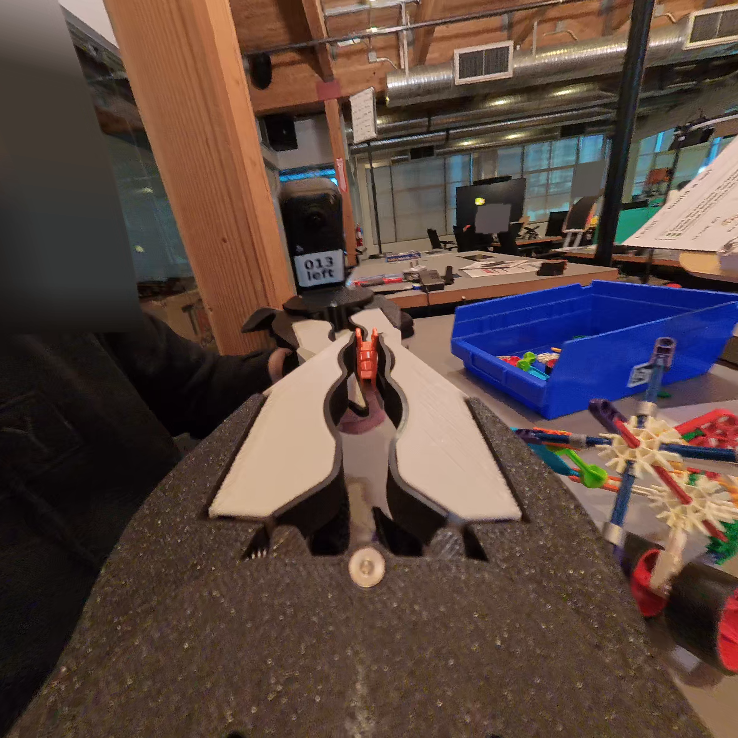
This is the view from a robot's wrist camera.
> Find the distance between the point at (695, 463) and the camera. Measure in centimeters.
It's roughly 15.4 cm from the lens.
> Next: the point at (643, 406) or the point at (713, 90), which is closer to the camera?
That's the point at (643, 406).
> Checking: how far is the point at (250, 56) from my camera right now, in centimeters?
It's roughly 370.5 cm from the lens.
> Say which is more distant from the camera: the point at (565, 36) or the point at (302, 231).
The point at (565, 36) is more distant.
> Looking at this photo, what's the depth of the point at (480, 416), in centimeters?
Estimated at 8.8 cm.
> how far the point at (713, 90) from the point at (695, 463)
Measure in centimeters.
Roughly 824.5 cm in a straight line.
